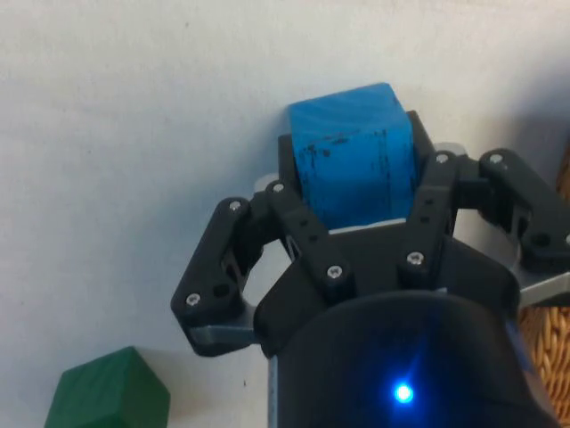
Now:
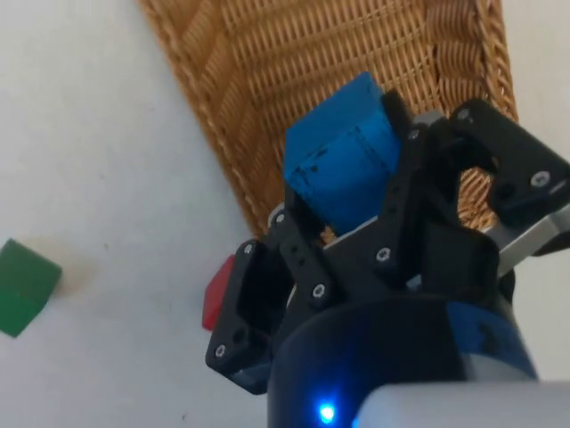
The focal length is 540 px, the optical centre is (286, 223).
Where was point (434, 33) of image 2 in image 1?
out of view
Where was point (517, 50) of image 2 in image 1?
out of view
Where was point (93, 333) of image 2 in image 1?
out of view
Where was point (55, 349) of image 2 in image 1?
out of view
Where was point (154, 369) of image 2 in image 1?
out of view
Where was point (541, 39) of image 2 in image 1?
out of view
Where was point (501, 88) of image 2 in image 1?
out of view
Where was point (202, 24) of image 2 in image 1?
out of view
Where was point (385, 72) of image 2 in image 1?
out of view
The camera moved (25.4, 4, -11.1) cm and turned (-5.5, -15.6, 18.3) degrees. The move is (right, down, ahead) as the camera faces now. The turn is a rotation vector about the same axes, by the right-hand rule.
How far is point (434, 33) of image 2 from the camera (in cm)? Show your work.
Match in image 1: out of view, so can't triangulate
Depth by eye ≈ 35.9 cm
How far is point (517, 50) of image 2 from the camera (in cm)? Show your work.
Match in image 1: out of view, so can't triangulate
Depth by eye ≈ 38.3 cm
